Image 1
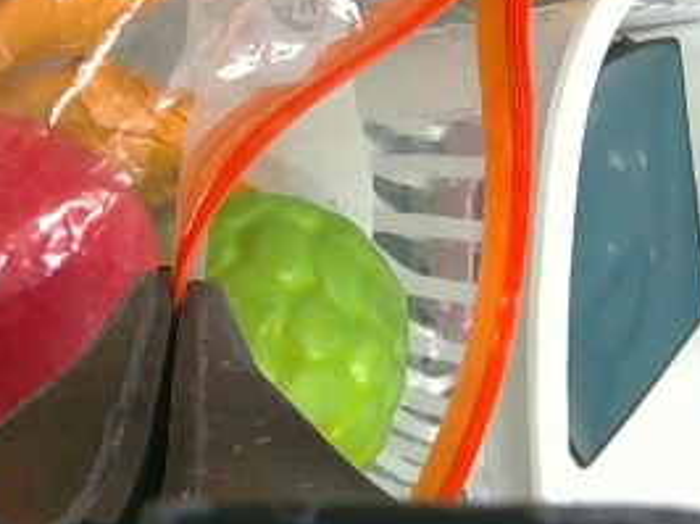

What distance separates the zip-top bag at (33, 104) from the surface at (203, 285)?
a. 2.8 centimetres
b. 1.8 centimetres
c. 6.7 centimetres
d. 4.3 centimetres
c
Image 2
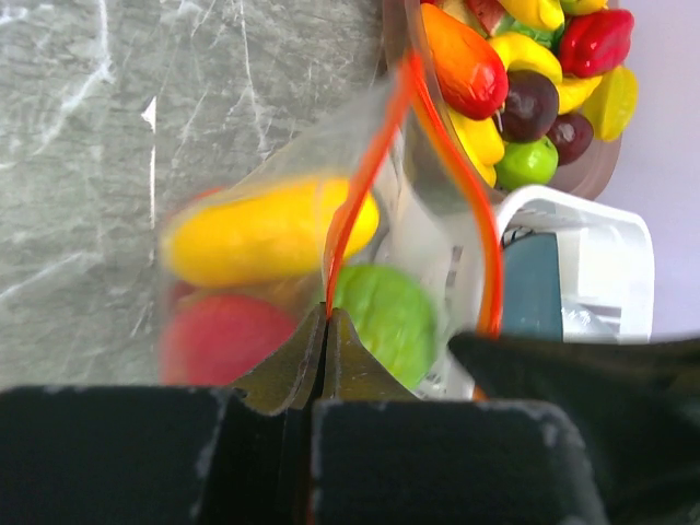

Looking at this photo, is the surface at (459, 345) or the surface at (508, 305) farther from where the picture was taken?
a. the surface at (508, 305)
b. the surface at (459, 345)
a
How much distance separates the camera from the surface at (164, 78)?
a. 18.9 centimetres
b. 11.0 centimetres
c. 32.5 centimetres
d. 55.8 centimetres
c
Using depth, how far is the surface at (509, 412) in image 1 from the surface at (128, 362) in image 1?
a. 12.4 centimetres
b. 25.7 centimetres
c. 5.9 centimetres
b
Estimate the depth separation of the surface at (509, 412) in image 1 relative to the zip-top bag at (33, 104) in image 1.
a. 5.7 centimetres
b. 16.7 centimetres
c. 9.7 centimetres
b
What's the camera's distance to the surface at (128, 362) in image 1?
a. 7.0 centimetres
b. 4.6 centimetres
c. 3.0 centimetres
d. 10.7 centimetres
d
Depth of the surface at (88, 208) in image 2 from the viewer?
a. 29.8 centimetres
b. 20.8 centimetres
a
